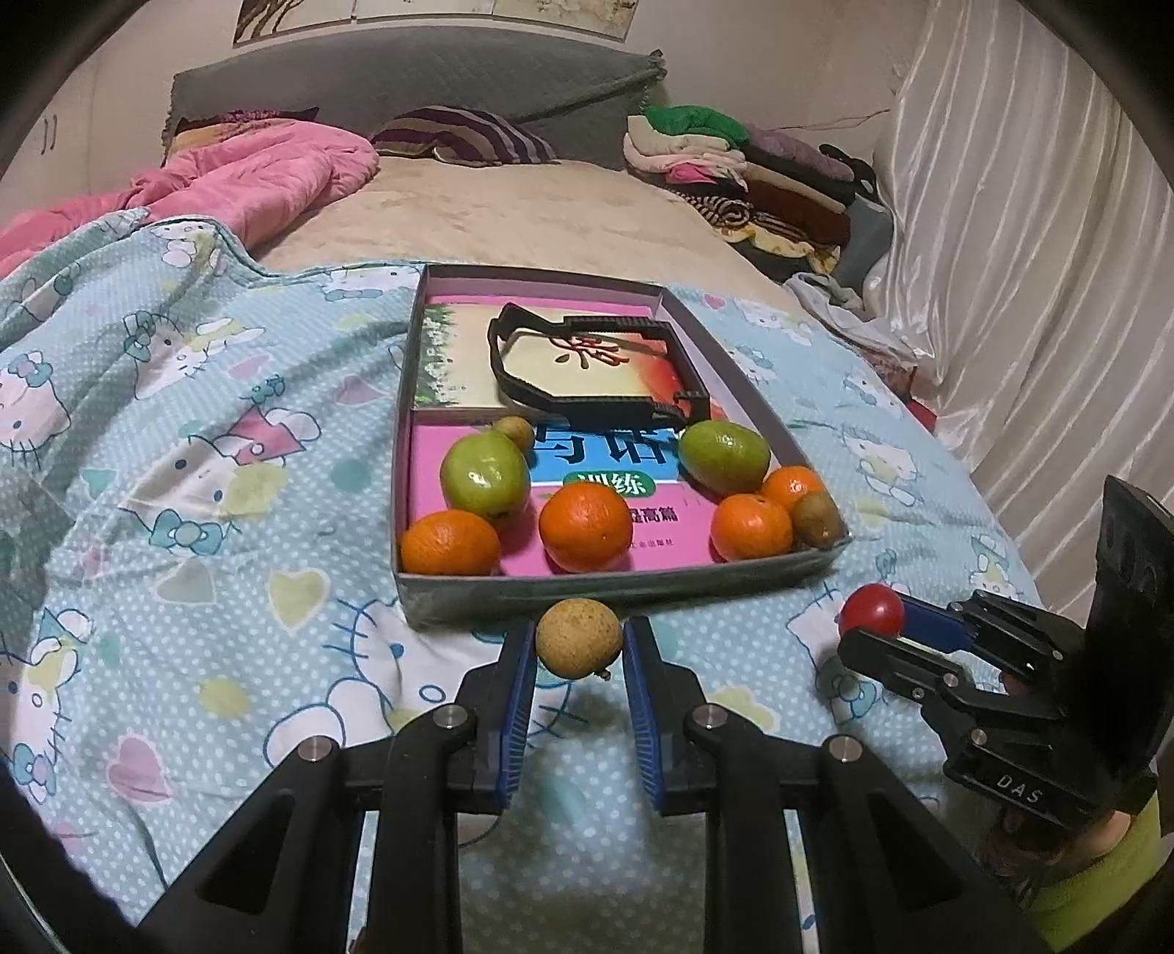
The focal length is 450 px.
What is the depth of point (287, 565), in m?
0.159
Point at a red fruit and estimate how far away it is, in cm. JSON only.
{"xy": [874, 607], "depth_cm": 14.7}
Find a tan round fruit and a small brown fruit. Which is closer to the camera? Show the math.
Tan round fruit: at (580, 634), depth ~ 11.0 cm
Small brown fruit: at (817, 521), depth ~ 19.2 cm
Comparison: 11.0 < 19.2
Closer to the camera: tan round fruit
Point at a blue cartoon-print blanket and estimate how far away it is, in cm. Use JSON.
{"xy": [242, 362], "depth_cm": 23.3}
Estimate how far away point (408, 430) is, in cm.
21.8
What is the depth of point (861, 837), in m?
0.044
